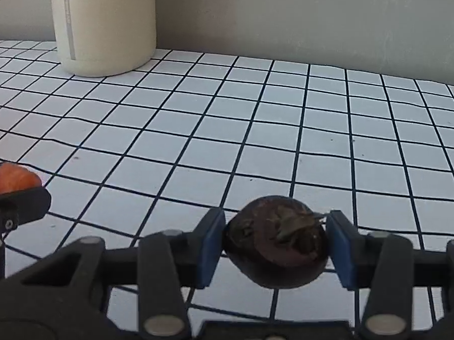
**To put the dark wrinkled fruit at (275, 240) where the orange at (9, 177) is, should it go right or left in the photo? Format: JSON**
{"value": "left"}

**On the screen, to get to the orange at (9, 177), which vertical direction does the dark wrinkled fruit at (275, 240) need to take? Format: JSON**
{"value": "up"}

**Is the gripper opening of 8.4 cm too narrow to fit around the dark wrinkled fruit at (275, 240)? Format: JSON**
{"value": false}

